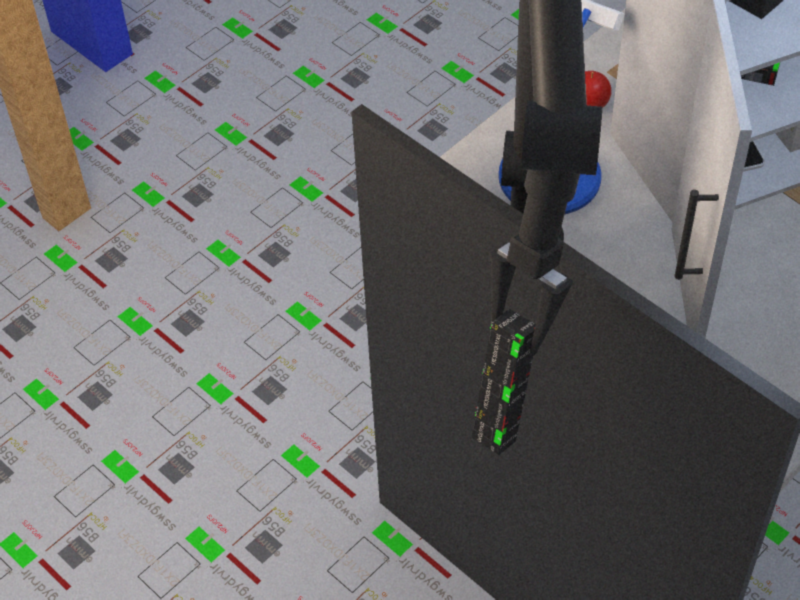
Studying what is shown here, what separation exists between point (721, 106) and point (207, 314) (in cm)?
161.8

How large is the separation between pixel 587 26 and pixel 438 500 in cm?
148.3

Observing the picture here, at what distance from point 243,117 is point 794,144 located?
1.61m

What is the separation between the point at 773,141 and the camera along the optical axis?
232.1cm

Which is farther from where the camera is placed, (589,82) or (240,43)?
(240,43)

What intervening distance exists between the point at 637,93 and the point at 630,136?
0.09 meters

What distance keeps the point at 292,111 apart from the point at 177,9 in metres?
0.47

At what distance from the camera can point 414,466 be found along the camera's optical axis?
271.2 cm

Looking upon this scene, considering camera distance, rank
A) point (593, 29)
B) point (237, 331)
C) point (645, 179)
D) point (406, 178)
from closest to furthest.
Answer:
1. point (406, 178)
2. point (645, 179)
3. point (237, 331)
4. point (593, 29)

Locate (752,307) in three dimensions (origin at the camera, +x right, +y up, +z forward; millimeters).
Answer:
(492, -10, 2148)

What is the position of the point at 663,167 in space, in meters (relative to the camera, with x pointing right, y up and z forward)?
(0.378, 0.190, 2.207)

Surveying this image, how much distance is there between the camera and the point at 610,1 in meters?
3.79

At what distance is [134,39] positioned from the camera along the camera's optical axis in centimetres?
374.6

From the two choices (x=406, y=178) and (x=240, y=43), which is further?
(x=240, y=43)

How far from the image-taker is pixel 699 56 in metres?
1.99

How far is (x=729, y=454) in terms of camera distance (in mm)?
1937

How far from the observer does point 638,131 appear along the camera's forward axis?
2247 millimetres

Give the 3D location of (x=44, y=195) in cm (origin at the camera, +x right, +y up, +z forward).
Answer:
(-76.1, 22.4, 329.4)

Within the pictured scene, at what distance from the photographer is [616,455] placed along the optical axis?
7.060ft

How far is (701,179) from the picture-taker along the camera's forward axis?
1988mm

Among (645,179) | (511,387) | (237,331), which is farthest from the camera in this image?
(237,331)

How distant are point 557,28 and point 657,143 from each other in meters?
0.58
